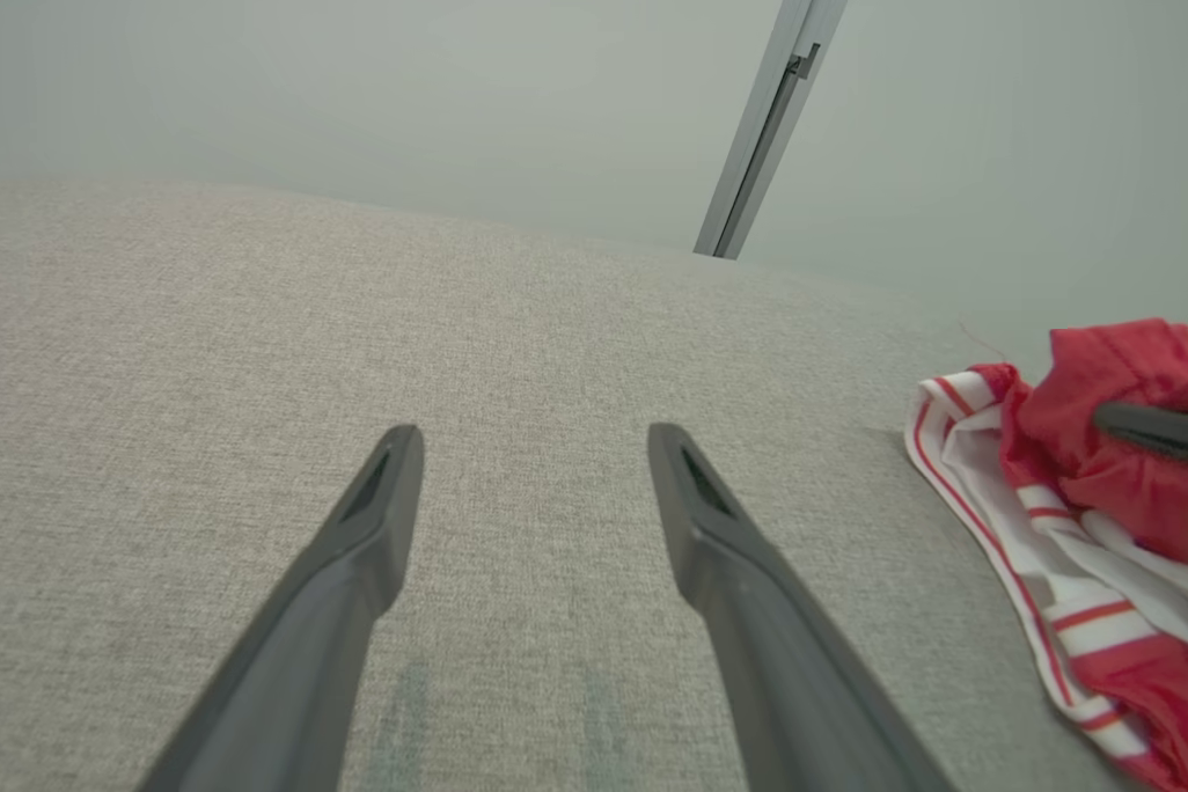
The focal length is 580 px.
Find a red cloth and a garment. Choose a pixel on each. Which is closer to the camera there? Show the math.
Red cloth: at (1133, 477), depth ≈ 18.4 cm
Garment: at (1179, 706), depth ≈ 15.7 cm
Compare the depths: 15.7 < 18.4
Closer to the camera: garment
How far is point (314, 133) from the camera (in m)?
0.575
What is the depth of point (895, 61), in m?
0.530
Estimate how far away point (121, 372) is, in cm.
22.3
